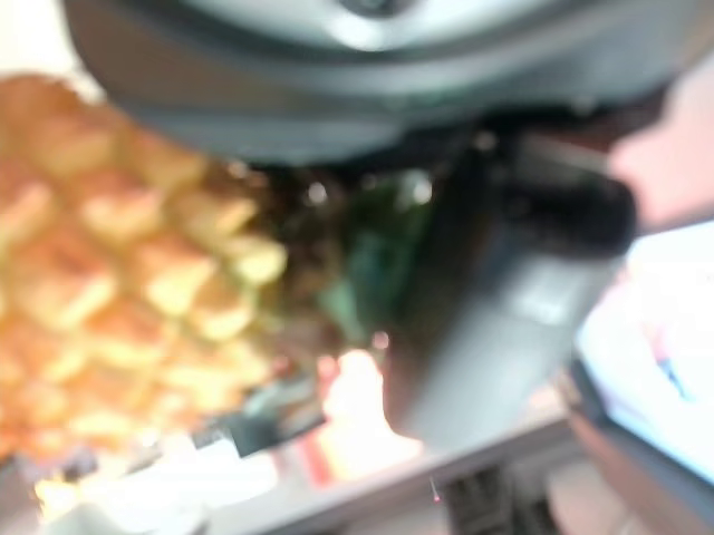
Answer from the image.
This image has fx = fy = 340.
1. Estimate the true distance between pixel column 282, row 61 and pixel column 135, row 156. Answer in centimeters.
5 cm or so.
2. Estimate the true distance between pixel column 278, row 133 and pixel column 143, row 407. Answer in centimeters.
6 cm or so.
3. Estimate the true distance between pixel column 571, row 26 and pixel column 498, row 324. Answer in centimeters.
4 cm or so.
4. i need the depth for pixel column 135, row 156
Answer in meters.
Roughly 0.08 m.
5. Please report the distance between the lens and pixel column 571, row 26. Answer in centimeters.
Depth: 4 cm.
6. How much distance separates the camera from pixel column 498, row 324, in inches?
Depth: 2 in.
